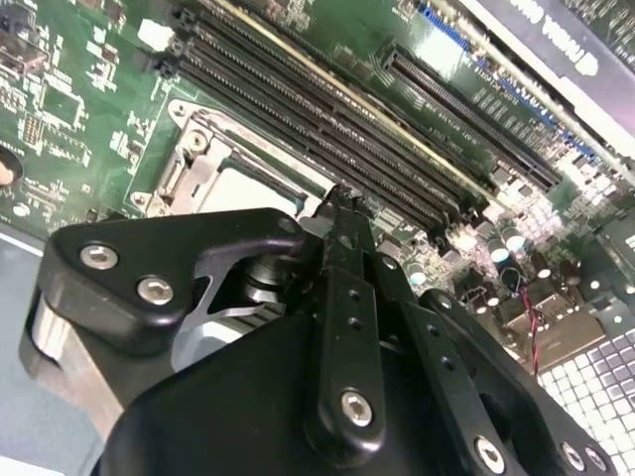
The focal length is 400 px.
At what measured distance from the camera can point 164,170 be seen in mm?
181

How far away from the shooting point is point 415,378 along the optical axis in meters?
0.081

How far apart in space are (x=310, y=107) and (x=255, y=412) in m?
0.126

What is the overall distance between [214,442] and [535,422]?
6.7 centimetres

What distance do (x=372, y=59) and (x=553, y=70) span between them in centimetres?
7.9

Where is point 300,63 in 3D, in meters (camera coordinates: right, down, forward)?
(-0.006, -0.065, 0.147)

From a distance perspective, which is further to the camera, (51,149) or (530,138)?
(51,149)

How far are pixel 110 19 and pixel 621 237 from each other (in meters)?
0.231

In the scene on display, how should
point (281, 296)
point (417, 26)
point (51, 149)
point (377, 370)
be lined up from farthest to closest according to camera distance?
point (51, 149) → point (417, 26) → point (281, 296) → point (377, 370)

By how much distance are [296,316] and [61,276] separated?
4.5 cm

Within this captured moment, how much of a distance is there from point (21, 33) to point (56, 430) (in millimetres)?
166

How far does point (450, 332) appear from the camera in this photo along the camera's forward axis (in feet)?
0.347

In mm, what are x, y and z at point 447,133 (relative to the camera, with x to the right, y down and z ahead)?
(55, -43, 163)

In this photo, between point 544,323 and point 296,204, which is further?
point 544,323

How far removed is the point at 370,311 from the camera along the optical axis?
89 mm

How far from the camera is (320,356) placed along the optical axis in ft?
0.232

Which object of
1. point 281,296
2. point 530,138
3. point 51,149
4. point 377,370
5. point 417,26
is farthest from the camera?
point 51,149

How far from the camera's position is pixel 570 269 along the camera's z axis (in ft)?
0.635

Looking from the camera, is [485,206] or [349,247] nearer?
[349,247]

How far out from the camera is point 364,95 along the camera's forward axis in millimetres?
153

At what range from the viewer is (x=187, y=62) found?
151 mm

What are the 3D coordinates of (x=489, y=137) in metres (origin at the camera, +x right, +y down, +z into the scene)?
(0.068, -0.038, 0.152)

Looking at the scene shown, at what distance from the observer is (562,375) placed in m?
0.187
